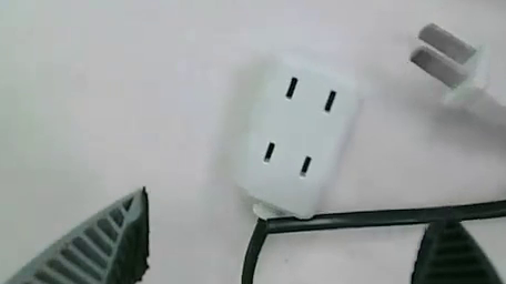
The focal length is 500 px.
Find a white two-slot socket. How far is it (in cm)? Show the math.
Position in the image: (306, 104)
Edge pixels: (268, 206), (320, 65)
Span in the image = sqrt((320 - 268)**2 + (206 - 65)**2) = 150 px
Physical span ~ 5.1 cm
Depth = focal length * physical span / span in the image = 500 * 5.1 / 150 = 17.0 cm
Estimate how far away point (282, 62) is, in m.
0.17
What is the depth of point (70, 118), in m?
0.20
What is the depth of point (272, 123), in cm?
16.8
